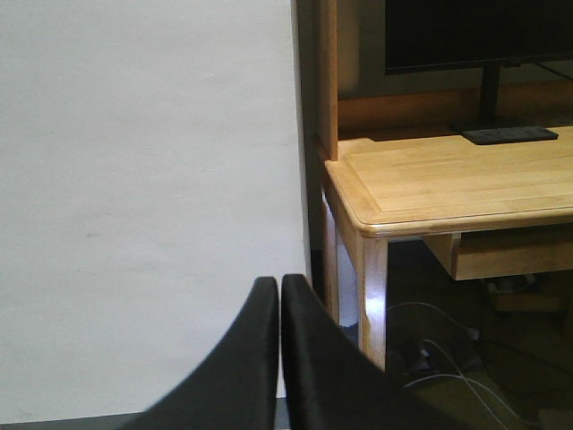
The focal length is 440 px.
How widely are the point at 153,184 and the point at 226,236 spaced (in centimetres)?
18.5

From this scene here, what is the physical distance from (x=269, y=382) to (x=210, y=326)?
3.294ft

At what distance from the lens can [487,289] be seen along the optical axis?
153.7cm

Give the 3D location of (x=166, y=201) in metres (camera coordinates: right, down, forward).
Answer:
(-0.227, 0.012, 0.902)

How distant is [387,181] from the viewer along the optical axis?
0.771 m

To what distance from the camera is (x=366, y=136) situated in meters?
1.034

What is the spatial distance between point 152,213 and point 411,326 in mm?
995

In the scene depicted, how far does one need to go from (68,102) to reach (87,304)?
0.443 meters

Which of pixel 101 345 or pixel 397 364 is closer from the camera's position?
pixel 101 345

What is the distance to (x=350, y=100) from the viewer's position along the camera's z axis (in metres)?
1.058

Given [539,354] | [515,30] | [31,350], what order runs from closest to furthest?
[515,30]
[31,350]
[539,354]

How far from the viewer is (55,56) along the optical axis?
2.585 ft

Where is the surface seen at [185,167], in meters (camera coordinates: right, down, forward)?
(-0.182, -0.054, 0.878)

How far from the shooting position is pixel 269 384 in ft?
0.229

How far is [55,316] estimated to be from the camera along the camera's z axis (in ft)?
3.249

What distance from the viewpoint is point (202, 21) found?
0.782 m

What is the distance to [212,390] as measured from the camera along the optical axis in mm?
68

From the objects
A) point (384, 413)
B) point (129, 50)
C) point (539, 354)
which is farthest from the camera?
point (539, 354)

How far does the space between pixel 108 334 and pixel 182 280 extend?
0.222 metres

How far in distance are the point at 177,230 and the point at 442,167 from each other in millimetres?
538

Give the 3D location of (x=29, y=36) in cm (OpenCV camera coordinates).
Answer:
(-42.9, -27.5, 77.3)

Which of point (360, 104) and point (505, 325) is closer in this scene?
point (360, 104)

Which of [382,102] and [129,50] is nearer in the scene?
[129,50]
